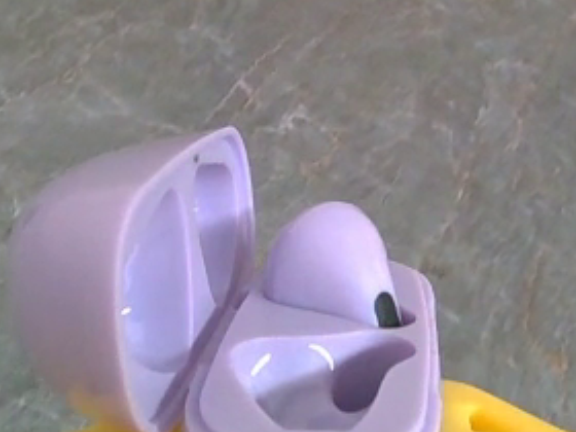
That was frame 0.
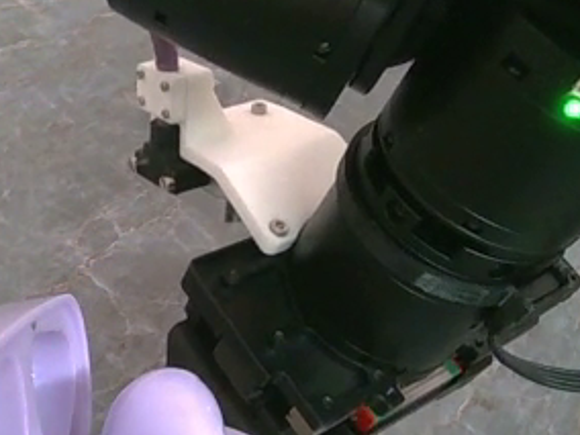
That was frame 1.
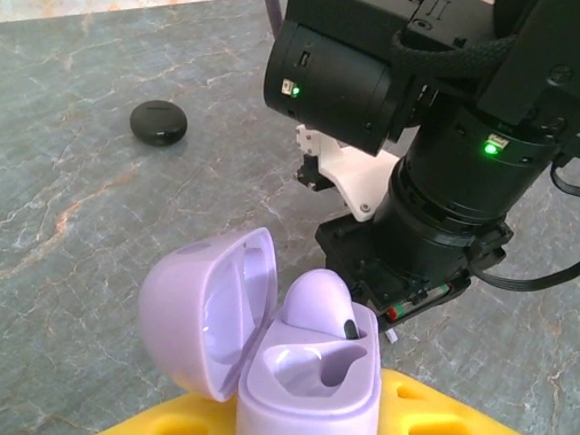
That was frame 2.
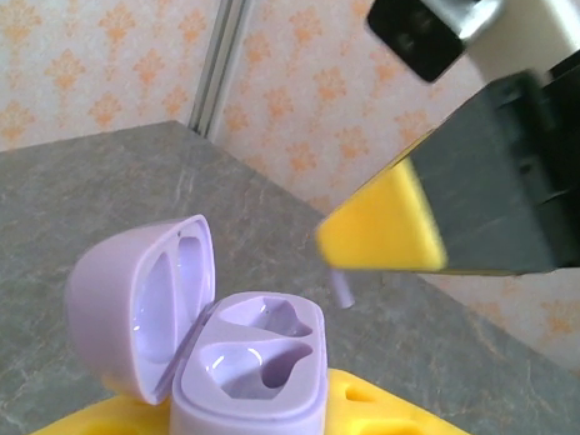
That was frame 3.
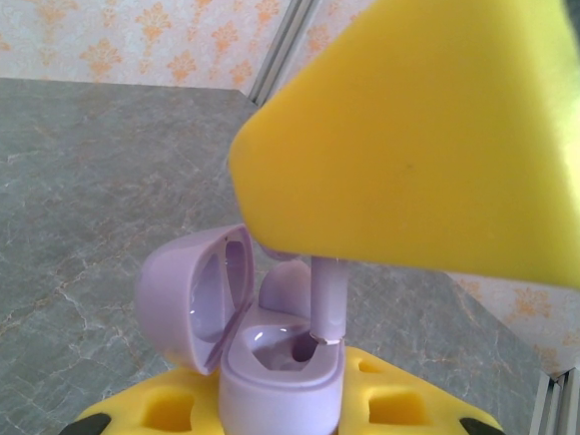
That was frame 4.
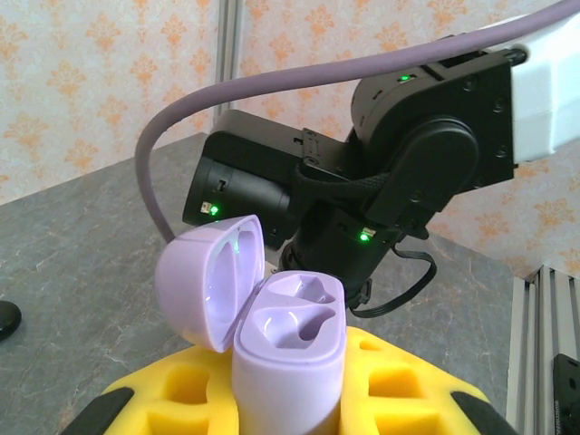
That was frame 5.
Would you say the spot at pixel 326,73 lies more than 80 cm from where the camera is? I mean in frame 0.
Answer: No
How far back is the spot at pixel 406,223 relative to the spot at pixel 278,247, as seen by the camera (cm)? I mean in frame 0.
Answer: Something like 29.4 cm.
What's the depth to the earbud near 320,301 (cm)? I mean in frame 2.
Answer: I'd estimate 7.8 cm.
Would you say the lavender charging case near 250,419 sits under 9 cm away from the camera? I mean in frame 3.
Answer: Yes
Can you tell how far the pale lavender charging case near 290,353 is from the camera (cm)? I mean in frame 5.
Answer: Maybe 5.8 cm.
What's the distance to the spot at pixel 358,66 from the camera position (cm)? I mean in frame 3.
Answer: The depth is 70.9 cm.
